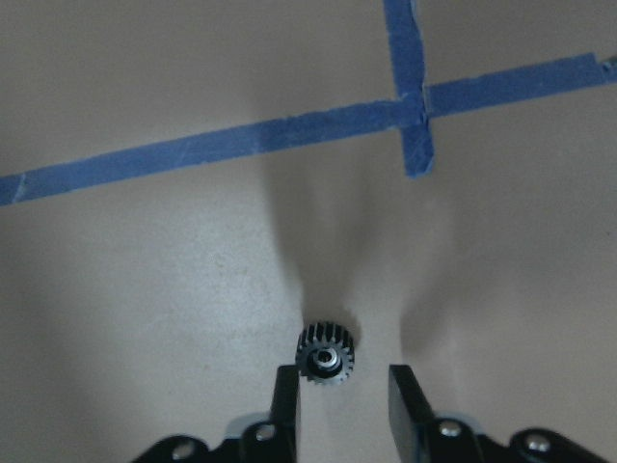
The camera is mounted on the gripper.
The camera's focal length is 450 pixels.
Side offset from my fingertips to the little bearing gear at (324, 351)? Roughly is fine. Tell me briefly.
Close to 7mm left.

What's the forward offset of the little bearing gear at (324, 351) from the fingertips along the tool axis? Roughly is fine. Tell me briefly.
6mm forward.

